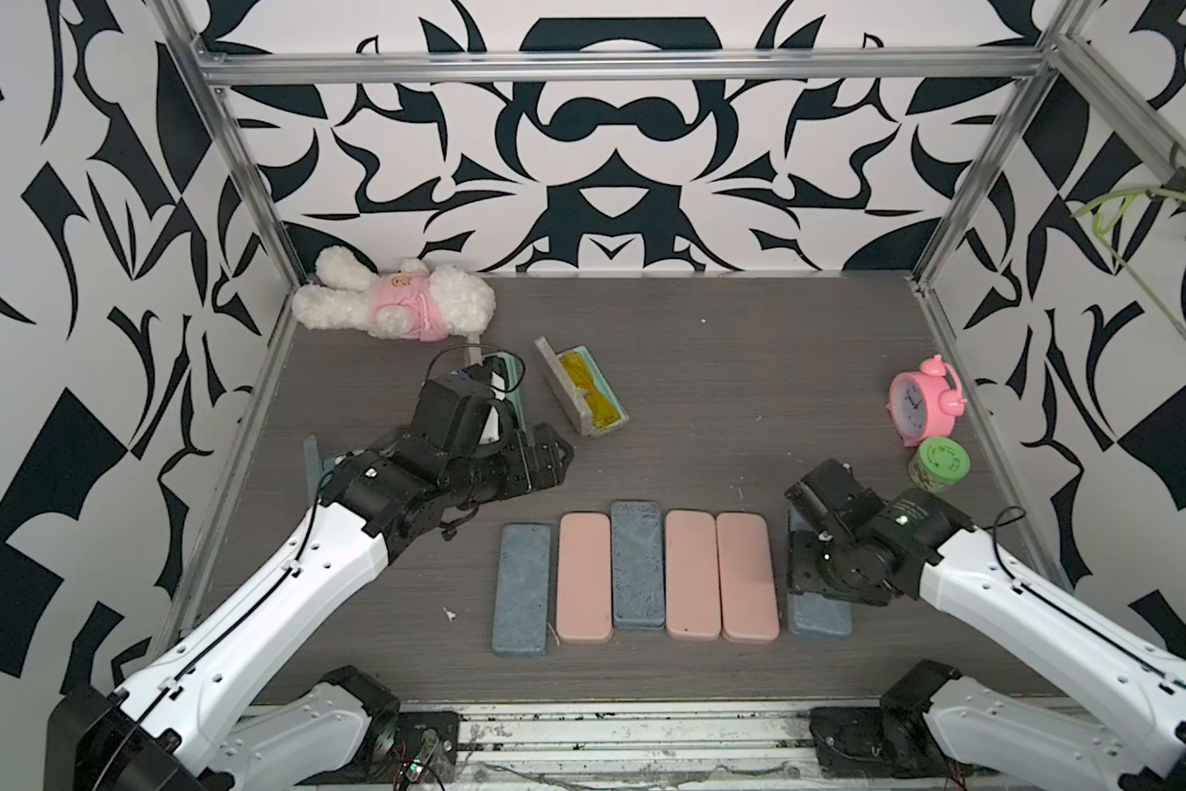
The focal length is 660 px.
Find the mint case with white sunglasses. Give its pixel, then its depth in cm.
(637, 527), 88.8 cm
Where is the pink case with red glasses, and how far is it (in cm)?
(582, 539), 87.7 cm
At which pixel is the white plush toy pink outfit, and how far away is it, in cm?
(435, 302), 107.1 cm
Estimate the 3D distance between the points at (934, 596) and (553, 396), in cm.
60.8
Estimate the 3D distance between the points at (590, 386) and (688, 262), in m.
0.361
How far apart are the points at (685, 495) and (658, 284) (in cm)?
44.4
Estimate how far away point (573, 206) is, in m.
1.156
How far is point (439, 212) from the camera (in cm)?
116.2
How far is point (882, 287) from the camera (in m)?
1.264
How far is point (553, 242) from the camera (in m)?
1.212
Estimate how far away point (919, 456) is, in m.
0.945
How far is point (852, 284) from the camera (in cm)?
125.0
